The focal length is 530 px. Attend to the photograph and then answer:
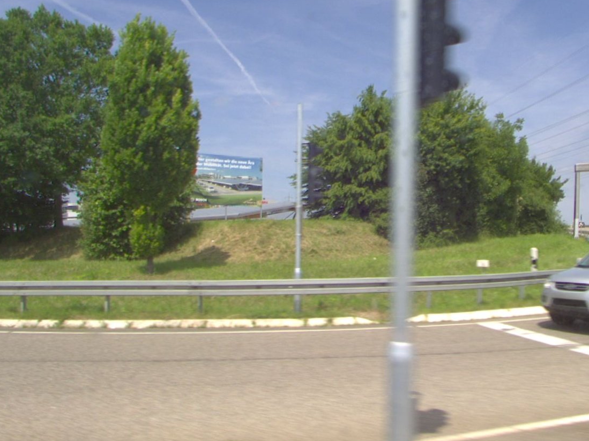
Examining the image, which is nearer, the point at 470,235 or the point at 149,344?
the point at 149,344

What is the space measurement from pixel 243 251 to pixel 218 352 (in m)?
12.7

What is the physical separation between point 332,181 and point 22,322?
2184 cm

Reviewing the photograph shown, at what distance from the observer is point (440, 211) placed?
28.6 meters

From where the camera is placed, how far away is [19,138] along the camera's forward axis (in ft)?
81.1

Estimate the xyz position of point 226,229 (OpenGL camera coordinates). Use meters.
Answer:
(-2.87, -0.39, -23.39)

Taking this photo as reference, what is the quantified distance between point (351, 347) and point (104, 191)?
1780 centimetres

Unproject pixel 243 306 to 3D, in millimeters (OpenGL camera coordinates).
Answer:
(-1120, -1873, -11907)

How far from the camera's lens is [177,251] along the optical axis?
23063 millimetres

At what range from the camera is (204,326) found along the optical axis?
10.7 meters

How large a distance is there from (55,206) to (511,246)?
1031 inches

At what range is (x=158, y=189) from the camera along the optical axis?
17.0 metres

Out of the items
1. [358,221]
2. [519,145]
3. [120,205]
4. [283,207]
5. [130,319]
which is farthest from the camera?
[283,207]

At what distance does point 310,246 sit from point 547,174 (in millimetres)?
38600

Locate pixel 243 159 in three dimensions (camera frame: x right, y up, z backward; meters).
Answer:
(-3.09, 3.69, -34.22)

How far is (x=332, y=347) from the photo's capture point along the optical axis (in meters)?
8.32

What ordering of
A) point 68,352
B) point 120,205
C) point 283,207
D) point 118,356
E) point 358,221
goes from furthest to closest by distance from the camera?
1. point 283,207
2. point 358,221
3. point 120,205
4. point 68,352
5. point 118,356

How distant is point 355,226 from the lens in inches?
1054

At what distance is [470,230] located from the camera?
33525 mm

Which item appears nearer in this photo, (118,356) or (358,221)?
(118,356)

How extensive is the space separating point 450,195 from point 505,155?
27.2ft

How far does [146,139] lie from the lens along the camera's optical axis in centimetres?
1624

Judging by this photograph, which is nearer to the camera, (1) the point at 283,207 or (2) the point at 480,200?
(2) the point at 480,200
